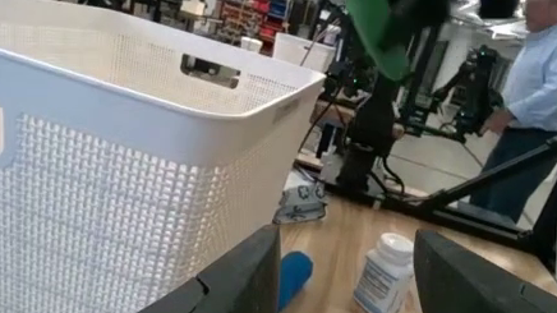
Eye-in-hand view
1. How far back from the lens is pixel column 399, row 249?
roughly 42.4 centimeters
2. the depth at pixel column 91, row 307?
roughly 22.7 centimeters
3. Using depth, how far is pixel column 91, row 307 from pixel column 230, row 169?
roughly 10.9 centimeters
4. Does pixel column 230, row 169 lie beyond 37 centimeters of the camera?
no
5. For the log: distance between pixel column 399, row 249 and pixel column 307, row 245?
roughly 16.6 centimeters
6. Which one's further back, pixel column 61, row 171 or pixel column 511, row 295?
pixel column 61, row 171
7. Give me the depth of pixel column 67, row 63.
roughly 48.7 centimeters
